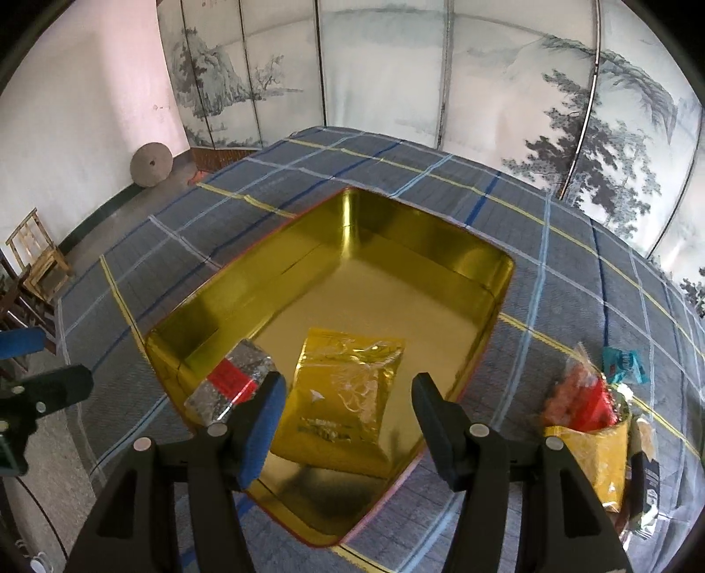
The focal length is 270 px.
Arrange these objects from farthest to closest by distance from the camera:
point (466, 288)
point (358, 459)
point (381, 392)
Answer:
point (466, 288)
point (381, 392)
point (358, 459)

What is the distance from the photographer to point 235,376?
14.6 centimetres

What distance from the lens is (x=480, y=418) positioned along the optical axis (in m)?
0.159

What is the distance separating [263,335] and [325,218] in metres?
0.124

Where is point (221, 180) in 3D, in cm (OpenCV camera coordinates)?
(-21.7, -21.5, 39.5)

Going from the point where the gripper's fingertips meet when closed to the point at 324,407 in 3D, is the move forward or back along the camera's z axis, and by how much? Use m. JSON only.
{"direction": "forward", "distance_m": 0.022}

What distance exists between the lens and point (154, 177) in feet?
6.311

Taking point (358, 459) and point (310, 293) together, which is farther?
point (310, 293)

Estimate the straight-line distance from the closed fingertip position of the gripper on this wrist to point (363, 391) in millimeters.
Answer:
30

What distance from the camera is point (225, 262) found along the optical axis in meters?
0.261

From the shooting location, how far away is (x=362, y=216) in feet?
0.879

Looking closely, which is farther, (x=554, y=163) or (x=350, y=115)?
(x=350, y=115)

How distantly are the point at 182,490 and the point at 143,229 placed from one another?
37.7 centimetres

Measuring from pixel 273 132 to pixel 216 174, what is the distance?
101.6 centimetres

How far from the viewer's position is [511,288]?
231 mm

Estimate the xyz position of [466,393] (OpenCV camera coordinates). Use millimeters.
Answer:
(84, 62, 171)

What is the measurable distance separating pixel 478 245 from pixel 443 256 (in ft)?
0.130

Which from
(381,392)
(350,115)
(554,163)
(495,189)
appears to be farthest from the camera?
(350,115)

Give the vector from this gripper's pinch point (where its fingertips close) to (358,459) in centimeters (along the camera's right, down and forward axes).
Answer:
(0.5, 5.2, 0.7)

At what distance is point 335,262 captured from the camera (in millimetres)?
254

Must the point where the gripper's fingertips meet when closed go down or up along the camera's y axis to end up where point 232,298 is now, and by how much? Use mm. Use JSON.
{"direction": "up", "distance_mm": 42}

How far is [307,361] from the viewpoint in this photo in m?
0.177

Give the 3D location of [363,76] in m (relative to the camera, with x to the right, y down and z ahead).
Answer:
(0.060, -0.862, 0.749)

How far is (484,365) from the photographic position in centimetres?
18.4

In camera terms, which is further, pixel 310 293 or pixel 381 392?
pixel 310 293

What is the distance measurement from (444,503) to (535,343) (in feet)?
0.495

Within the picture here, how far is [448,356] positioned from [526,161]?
878 mm
